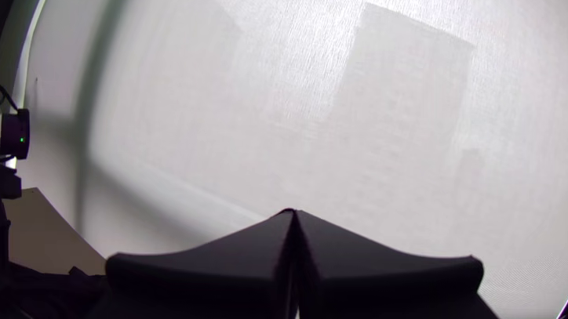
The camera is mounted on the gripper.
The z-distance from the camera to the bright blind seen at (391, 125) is thirty-nine centimetres.
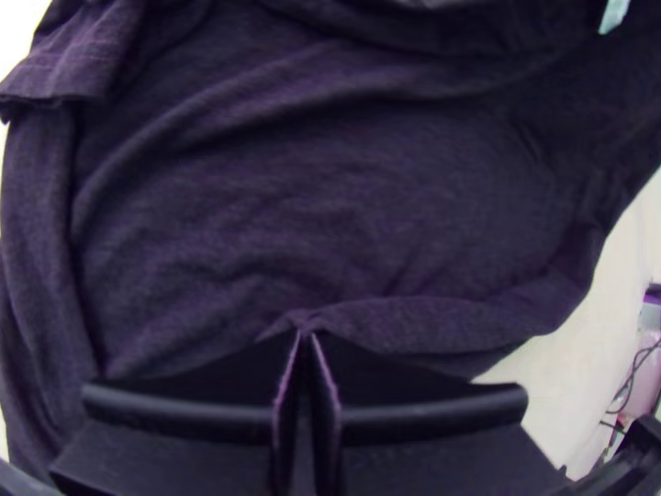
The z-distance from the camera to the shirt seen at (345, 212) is fifteen centimetres.
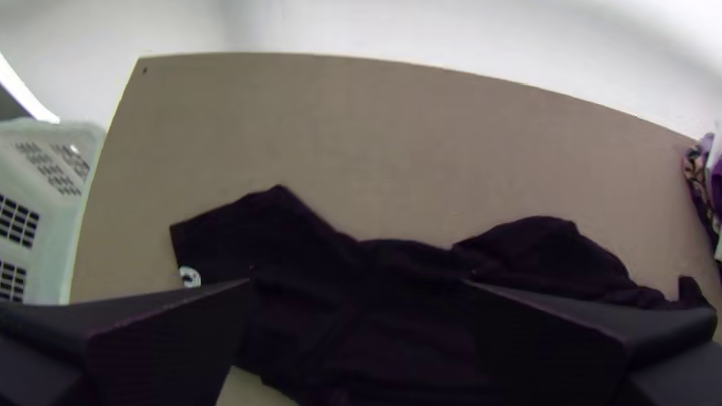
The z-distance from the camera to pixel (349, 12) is forty-four centimetres.
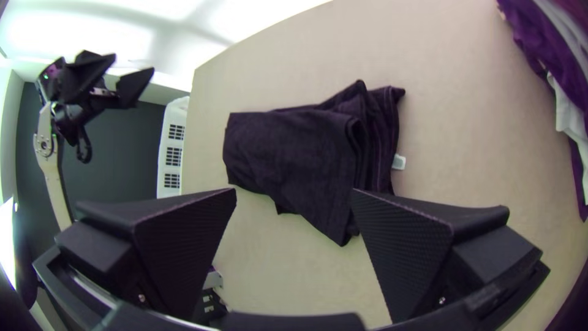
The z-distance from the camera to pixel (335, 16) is thirty-two centimetres.
